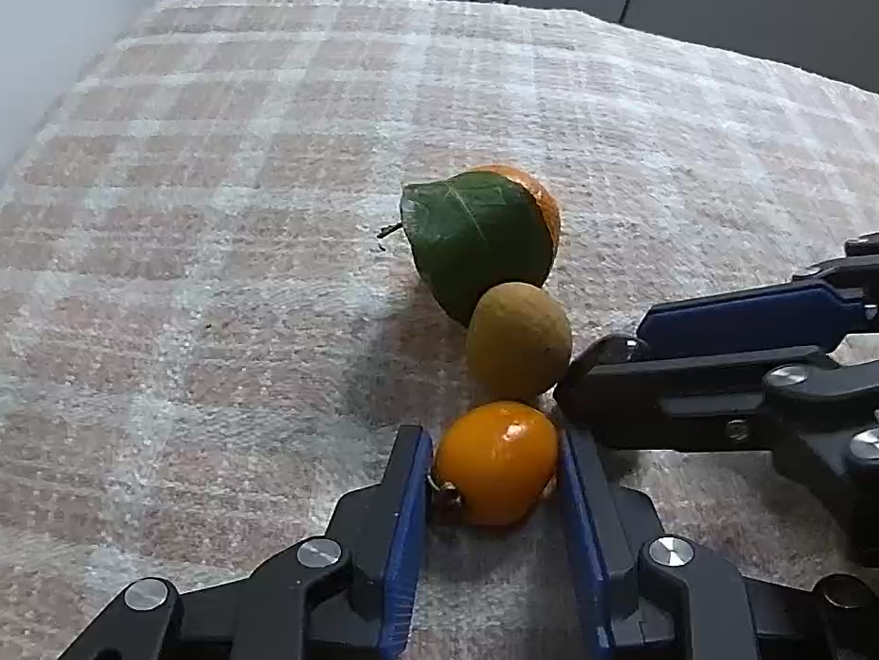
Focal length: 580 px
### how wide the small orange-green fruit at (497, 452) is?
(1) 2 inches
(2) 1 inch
(2) 1 inch

